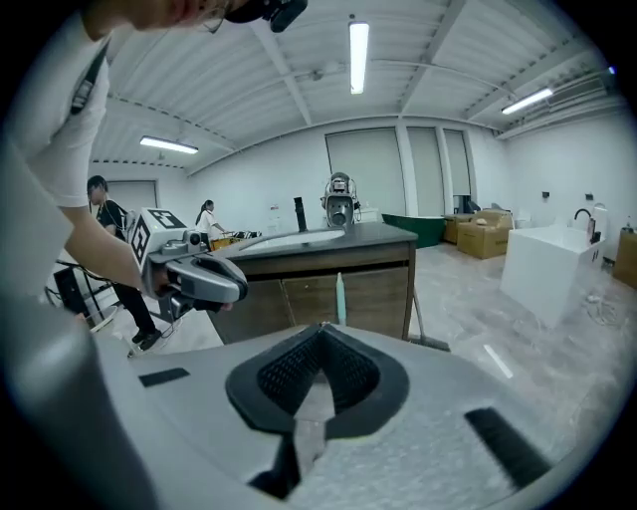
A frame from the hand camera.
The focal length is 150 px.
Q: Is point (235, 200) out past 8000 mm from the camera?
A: no
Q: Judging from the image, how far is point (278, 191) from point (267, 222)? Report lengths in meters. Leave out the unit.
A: 0.749
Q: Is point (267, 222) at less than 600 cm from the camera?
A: yes
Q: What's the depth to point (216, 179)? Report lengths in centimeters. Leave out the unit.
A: 338.9
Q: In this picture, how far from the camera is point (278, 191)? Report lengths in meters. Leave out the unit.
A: 3.234
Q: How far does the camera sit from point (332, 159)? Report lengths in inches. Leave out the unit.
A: 118.2
